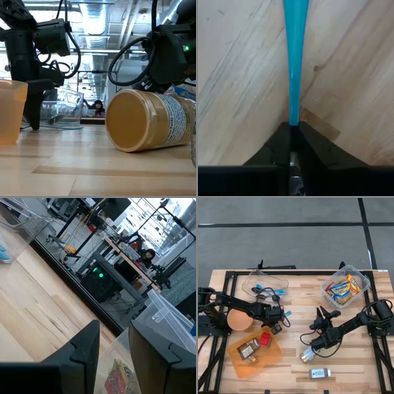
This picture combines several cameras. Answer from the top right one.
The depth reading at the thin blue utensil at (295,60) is 102 mm.
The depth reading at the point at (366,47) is 108 mm.
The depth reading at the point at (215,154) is 106 mm.
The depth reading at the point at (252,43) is 103 mm.
